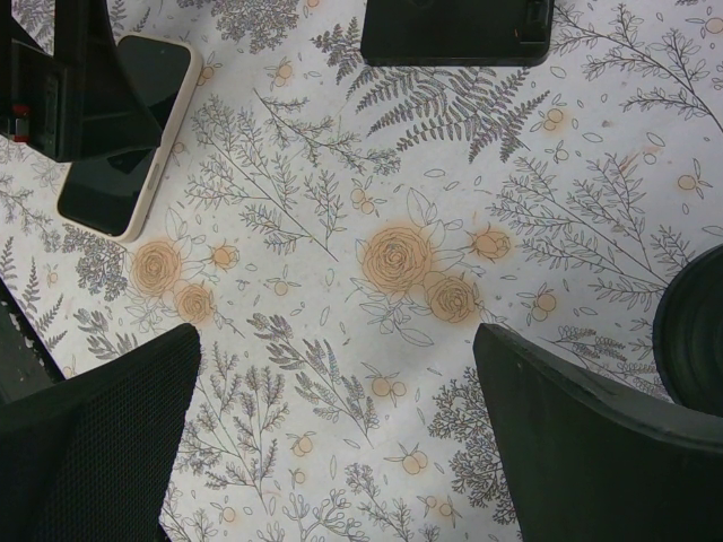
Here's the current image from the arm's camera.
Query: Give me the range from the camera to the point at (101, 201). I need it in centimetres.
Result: Approximately 34.3cm.
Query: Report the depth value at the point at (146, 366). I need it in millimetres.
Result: Approximately 108mm.
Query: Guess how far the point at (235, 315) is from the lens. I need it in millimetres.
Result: Approximately 321mm.
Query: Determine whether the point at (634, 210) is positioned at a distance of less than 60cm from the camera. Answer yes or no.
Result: Yes.
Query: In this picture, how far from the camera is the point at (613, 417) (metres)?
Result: Approximately 0.080m.
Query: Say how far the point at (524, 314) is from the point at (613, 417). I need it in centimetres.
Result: Approximately 20.7cm.
